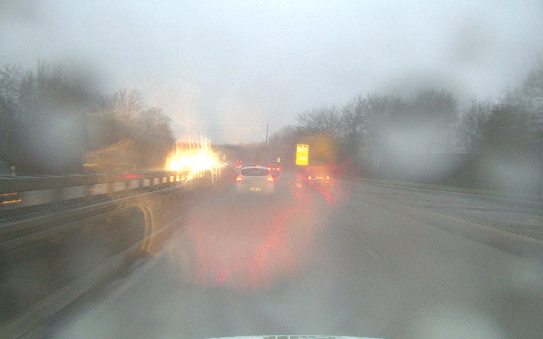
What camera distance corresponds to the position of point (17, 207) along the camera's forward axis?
6.44 meters

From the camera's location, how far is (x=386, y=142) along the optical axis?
62.5 m

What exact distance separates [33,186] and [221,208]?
1228 centimetres

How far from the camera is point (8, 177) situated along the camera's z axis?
6.00 m

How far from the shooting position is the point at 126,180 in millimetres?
10744

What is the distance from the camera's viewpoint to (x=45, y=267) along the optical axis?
6346 mm

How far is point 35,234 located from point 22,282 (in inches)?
32.5

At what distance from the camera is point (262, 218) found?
60.9 ft

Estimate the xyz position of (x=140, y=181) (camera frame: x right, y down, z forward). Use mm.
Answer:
(-3897, 400, 13171)

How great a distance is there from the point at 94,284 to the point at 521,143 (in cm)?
3671

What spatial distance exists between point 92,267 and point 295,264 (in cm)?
298

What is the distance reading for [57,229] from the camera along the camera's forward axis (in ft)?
22.4

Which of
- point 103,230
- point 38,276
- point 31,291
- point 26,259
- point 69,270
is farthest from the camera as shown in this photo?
point 103,230

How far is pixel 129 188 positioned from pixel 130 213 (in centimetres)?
63

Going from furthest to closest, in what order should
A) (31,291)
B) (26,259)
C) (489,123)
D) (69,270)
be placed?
(489,123), (26,259), (69,270), (31,291)

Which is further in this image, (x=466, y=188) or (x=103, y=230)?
(x=466, y=188)

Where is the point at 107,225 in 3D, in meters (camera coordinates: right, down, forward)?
(-3.71, 1.22, 10.03)

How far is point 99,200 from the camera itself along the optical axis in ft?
32.3

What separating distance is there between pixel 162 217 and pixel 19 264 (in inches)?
242

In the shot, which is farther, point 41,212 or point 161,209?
point 161,209

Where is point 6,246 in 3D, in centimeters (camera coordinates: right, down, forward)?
(-314, 89, 531)

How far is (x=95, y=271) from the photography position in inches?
246

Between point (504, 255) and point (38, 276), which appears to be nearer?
point (38, 276)
